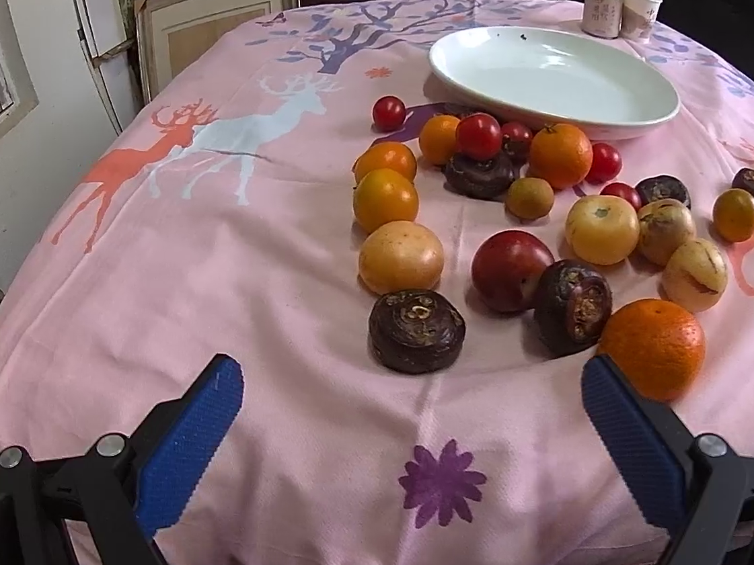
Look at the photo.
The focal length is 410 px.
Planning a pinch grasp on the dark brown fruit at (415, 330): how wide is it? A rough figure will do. 0.04 m
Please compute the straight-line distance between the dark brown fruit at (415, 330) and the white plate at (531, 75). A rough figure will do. 0.35 m
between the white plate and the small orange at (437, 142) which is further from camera The white plate
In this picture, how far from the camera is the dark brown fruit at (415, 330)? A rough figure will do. 0.17 m
